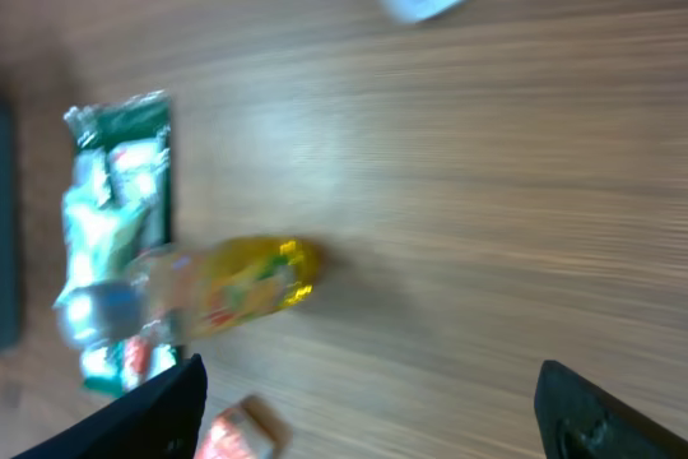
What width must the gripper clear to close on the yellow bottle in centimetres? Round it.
About 5 centimetres, judging by the image.
